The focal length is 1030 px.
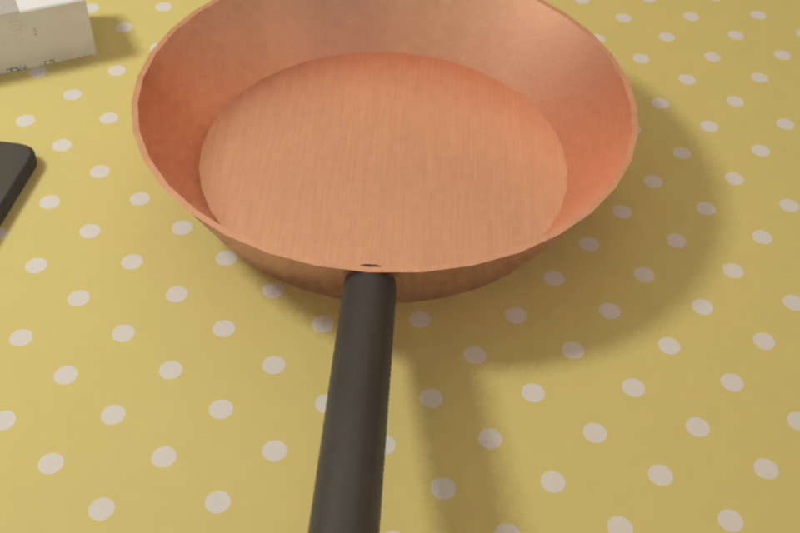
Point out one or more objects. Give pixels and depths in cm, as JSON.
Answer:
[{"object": "pan", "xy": [382, 167], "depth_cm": 51.6}]

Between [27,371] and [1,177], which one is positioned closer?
[27,371]

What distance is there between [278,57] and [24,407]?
0.810 ft

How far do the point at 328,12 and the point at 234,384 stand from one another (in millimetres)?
245

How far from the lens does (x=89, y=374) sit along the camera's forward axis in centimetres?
42.5

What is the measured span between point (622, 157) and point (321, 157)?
0.495ft

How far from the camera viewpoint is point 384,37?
0.58 m

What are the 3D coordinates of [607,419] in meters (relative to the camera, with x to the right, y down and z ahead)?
(0.084, 0.062, 0.418)

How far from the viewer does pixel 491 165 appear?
0.52m

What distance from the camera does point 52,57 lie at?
570mm

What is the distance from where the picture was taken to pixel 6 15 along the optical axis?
0.54 meters

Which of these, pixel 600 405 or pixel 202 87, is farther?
pixel 202 87

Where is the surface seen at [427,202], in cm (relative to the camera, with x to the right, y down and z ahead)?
(1.4, -3.1, 49.9)

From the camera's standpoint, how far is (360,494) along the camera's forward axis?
0.32 m

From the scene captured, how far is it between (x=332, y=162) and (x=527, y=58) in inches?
4.99

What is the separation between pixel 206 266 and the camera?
47.0cm

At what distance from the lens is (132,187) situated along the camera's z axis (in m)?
0.51

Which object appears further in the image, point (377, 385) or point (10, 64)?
point (10, 64)
